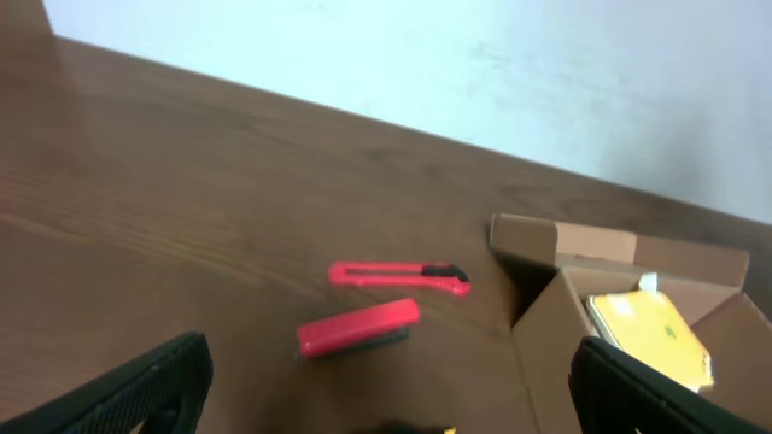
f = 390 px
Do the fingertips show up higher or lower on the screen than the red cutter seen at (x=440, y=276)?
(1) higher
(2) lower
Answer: (2) lower
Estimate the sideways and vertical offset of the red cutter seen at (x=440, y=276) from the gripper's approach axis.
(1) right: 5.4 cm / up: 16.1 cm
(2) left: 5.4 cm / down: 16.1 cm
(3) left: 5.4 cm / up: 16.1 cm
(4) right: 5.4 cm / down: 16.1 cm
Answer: (4) right: 5.4 cm / down: 16.1 cm
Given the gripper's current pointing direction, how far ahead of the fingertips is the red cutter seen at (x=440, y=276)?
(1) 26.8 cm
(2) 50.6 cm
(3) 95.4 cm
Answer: (1) 26.8 cm
